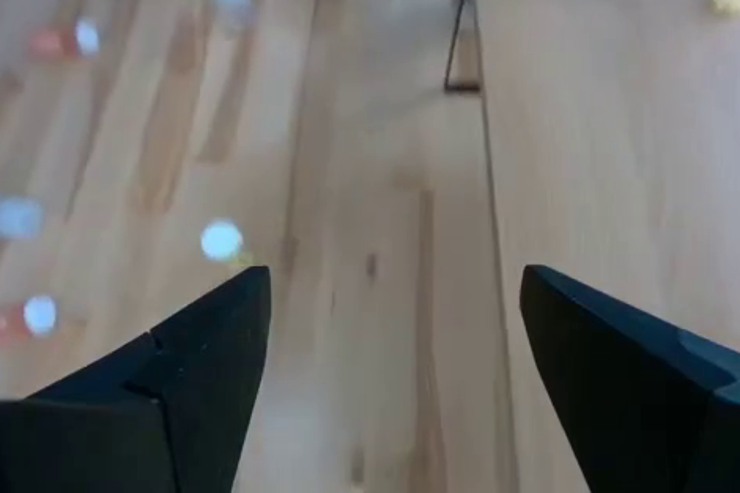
So how far away from us is the white cap at pixel x=222, y=240 in this picture? [millimeters]
414
Before the grasp: does the white cap at pixel x=222, y=240 fit within a 57 millimeters grip aperture? Return a boolean.
true
